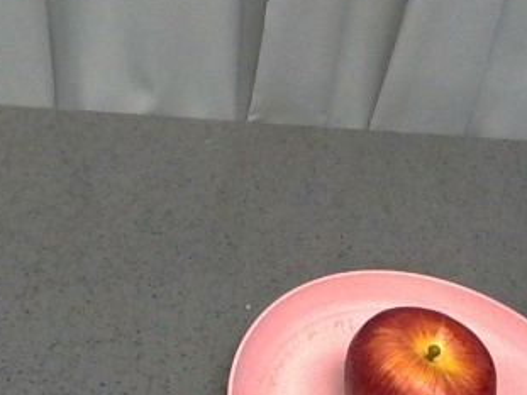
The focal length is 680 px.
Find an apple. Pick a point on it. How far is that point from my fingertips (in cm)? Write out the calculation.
Where the fingertips would meet: at (272, 284), depth ≈ 10.2 cm
Apple: at (417, 367), depth ≈ 34.6 cm
Ahead = object depth - fingertip depth = 34.6 - 10.2 = 24.4 cm
Right of the fingertips ≈ 10.0 cm
Down from the fingertips ≈ 8.7 cm
Distance = sqrt(ahead^2 + right^2 + down^2) = sqrt(24.4^2 + 10.0^2 + 8.7^2) = 27.8 cm
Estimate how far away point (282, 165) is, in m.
0.638
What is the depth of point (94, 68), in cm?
68.2
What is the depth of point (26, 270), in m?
0.499
